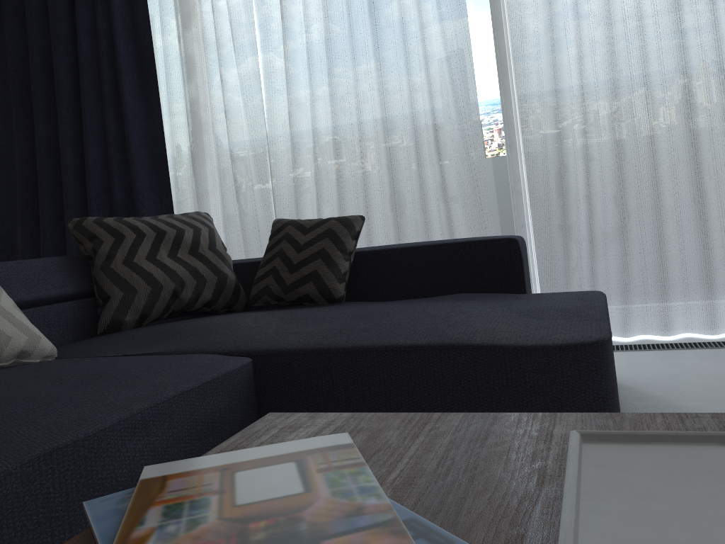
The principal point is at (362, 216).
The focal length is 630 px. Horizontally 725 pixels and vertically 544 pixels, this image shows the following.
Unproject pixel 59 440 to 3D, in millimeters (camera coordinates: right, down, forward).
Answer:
(-487, 360, 1007)

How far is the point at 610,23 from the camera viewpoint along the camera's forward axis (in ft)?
8.55

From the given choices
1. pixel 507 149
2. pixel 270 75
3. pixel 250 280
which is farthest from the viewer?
pixel 270 75

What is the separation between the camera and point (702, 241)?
251cm

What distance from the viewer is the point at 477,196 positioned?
2.90 m

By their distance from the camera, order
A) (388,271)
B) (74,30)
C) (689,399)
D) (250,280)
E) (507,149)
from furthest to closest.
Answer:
(74,30) → (507,149) → (250,280) → (388,271) → (689,399)

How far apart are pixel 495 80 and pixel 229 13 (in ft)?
4.74

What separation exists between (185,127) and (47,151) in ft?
2.93

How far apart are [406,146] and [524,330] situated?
5.50ft

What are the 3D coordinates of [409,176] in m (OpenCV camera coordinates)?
(0.23, -0.19, 3.04)

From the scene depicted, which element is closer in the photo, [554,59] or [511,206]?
[554,59]

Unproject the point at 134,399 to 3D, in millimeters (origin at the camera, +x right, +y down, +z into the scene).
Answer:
(-442, 357, 1216)

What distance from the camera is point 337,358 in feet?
5.03

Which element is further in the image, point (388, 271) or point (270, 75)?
point (270, 75)

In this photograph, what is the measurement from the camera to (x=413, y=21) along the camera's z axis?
3.02m

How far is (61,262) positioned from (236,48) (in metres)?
1.55

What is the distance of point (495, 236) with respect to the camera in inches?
89.9

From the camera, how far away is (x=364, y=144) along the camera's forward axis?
308 centimetres

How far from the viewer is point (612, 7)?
261 cm

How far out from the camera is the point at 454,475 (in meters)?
0.58

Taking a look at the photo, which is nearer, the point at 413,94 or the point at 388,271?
the point at 388,271

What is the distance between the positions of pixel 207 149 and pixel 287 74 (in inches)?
25.4

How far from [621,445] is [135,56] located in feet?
11.4
